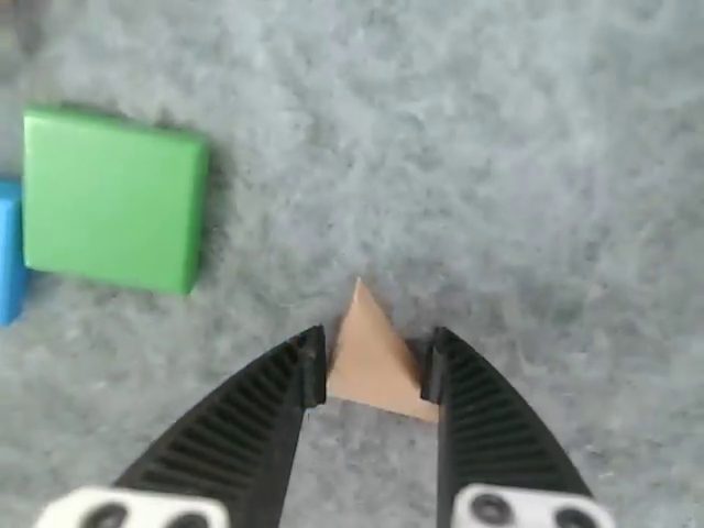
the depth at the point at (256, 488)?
~8.1 centimetres

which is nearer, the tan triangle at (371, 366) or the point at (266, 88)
The point at (266, 88)

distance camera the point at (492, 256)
~11.8 centimetres

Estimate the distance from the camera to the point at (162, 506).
~7.2 centimetres

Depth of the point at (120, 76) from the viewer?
~10.1 centimetres

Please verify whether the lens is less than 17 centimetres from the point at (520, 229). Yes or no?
Yes

